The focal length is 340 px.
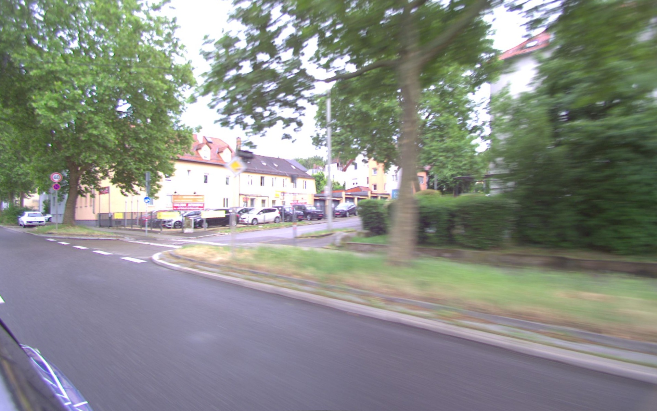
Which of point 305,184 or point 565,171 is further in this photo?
point 305,184

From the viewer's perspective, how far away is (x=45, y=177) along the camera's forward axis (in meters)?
22.9

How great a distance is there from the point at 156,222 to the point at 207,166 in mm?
20469

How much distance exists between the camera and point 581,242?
377 inches

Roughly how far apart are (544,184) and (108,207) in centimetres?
3990

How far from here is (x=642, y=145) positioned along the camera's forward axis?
837 cm

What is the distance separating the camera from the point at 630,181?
26.9 feet

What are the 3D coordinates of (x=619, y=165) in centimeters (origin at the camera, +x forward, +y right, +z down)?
(849, 737, -93)

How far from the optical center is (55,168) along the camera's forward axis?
23.0m

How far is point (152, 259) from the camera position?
1072 cm

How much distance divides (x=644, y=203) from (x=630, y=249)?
117cm

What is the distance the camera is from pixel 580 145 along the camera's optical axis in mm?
11032

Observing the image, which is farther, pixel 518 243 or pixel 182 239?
pixel 182 239

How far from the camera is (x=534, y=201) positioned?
32.4 feet

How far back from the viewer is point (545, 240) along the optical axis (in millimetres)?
9921

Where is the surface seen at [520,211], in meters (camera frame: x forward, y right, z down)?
(10.11, 5.83, 0.20)

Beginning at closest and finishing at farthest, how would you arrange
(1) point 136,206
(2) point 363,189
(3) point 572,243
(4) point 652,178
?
(4) point 652,178
(3) point 572,243
(1) point 136,206
(2) point 363,189

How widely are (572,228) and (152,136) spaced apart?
23.3m

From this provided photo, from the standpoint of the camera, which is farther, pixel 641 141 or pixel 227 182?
pixel 227 182

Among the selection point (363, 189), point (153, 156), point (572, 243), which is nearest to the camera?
point (572, 243)

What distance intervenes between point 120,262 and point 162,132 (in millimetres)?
15432

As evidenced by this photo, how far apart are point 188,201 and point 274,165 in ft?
103

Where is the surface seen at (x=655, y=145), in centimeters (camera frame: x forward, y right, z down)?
(802, 781, -136)
